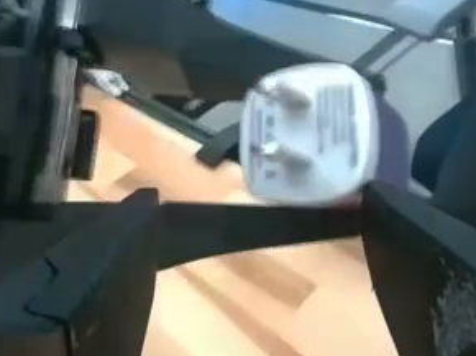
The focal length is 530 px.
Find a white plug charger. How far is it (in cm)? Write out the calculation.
Location: (309, 146)
Edges: (309, 64), (309, 205)
Size in pixels = 205 - 64 = 141 px
Physical size ≈ 3.0 cm
Distance = focal length × physical size / size in pixels = 530 × 3.0 / 141 = 11.3 cm
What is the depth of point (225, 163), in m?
0.467
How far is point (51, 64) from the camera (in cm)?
13.4
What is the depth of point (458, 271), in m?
0.071
